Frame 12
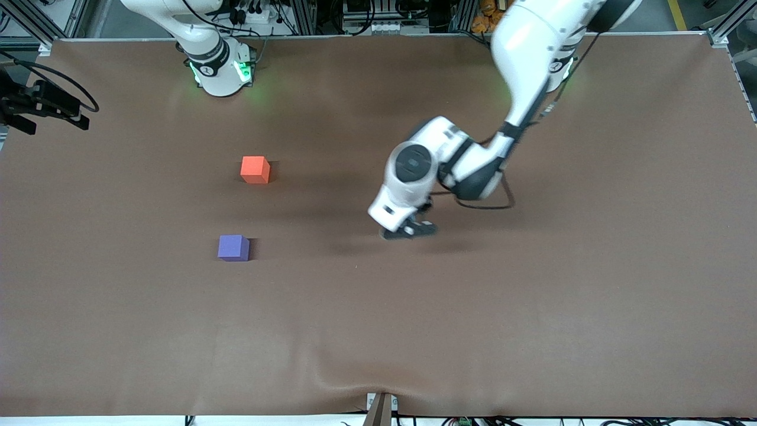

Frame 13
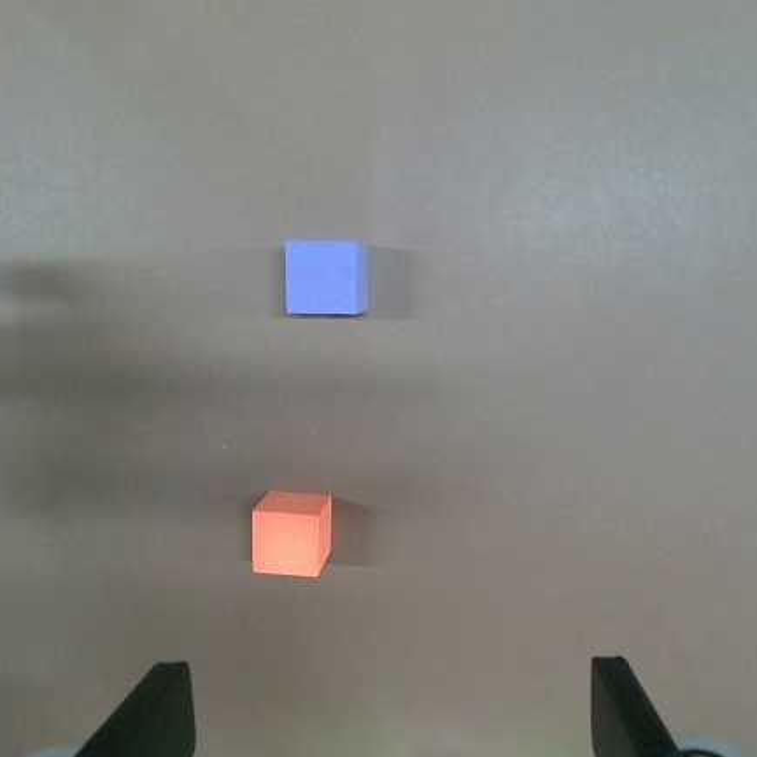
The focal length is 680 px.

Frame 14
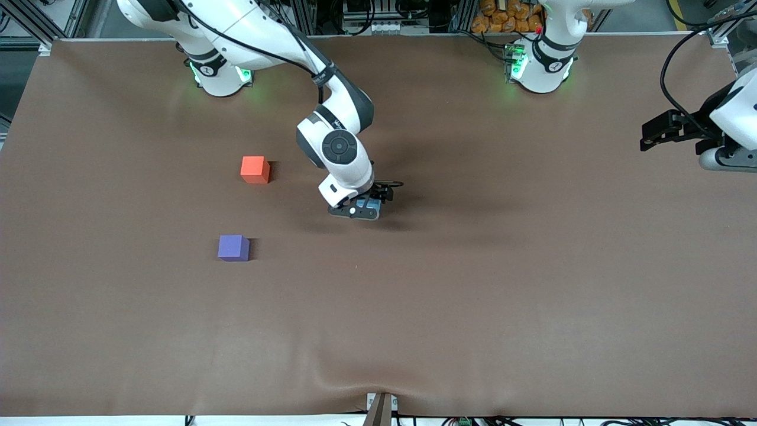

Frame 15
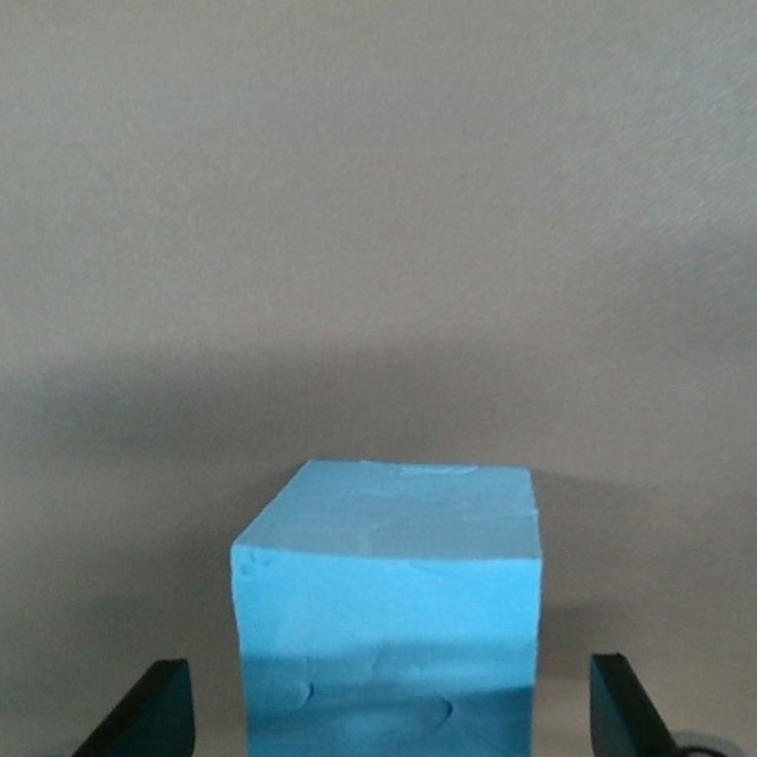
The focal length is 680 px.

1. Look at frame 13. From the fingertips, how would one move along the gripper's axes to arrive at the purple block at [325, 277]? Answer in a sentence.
For the jaws to reach the purple block at [325, 277], they need to travel 3.1 in to the left, 5.2 in up and 16.4 in forward.
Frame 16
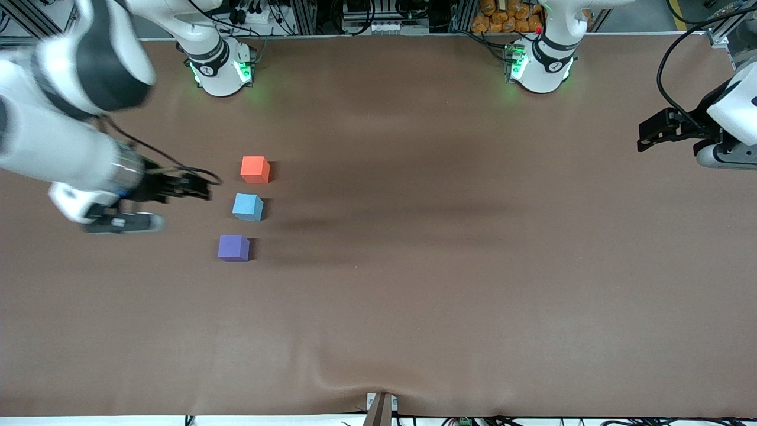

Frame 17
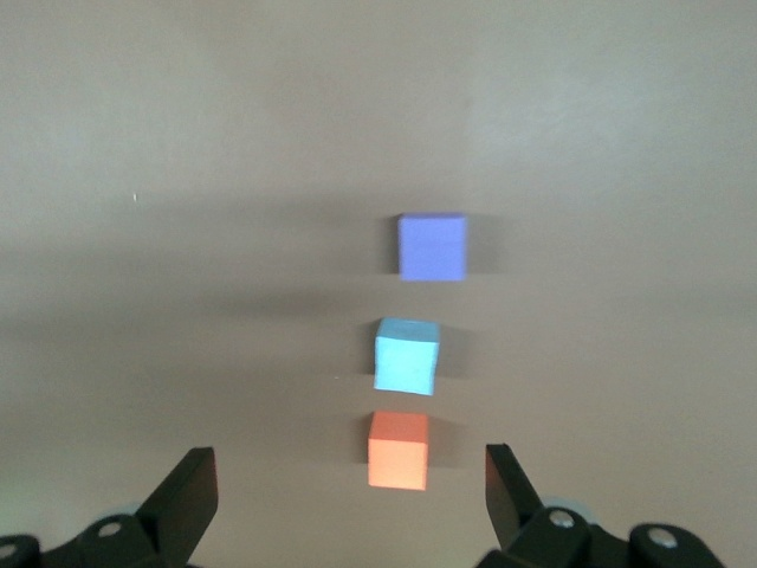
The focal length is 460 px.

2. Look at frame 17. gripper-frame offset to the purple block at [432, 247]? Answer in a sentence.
Relative to the jaws and in their own frame, the purple block at [432, 247] is 2.4 in to the right, 2.5 in up and 10.8 in forward.
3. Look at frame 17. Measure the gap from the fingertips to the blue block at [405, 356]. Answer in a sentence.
The straight-line distance between the gripper tips and the blue block at [405, 356] is 12.1 in.
